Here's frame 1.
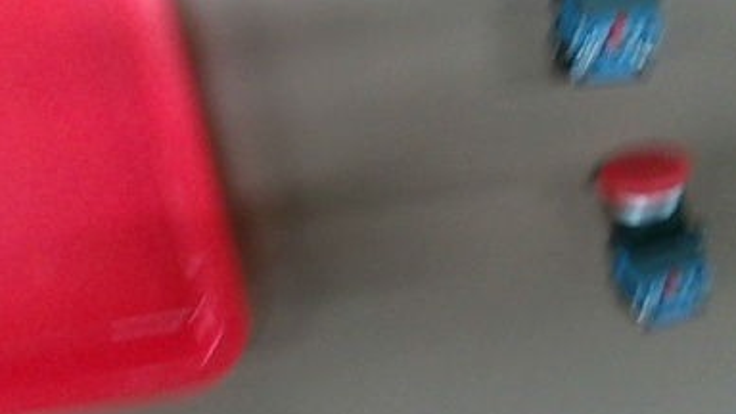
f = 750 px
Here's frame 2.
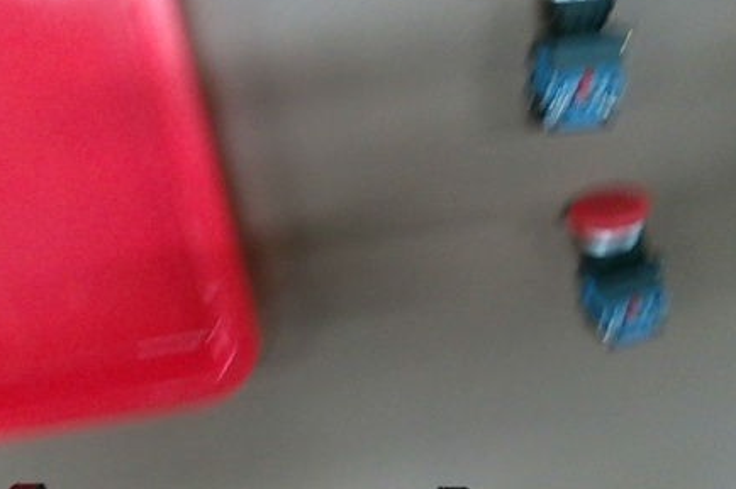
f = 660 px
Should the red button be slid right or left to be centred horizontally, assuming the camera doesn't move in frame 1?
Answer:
Left
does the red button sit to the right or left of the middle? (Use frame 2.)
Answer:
Right
